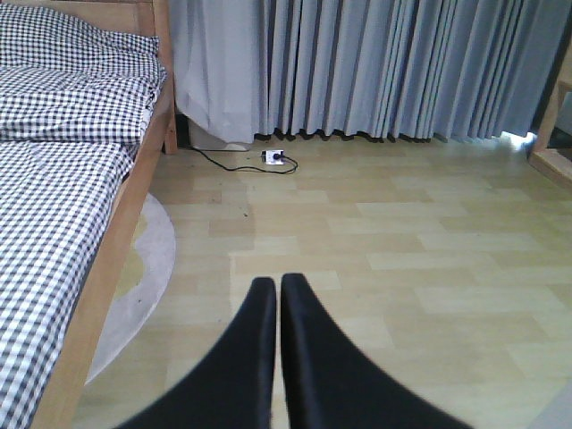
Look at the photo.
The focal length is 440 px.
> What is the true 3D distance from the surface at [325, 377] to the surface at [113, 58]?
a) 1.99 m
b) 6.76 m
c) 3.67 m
a
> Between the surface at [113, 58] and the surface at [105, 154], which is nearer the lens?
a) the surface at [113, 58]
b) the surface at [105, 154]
b
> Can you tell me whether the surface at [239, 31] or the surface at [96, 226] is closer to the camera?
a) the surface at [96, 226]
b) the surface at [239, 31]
a
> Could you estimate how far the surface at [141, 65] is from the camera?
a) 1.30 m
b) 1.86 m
b
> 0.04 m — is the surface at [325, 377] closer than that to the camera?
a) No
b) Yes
a
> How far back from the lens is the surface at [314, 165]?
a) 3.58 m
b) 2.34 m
b
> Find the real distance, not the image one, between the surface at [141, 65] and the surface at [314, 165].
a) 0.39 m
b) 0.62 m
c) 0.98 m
c
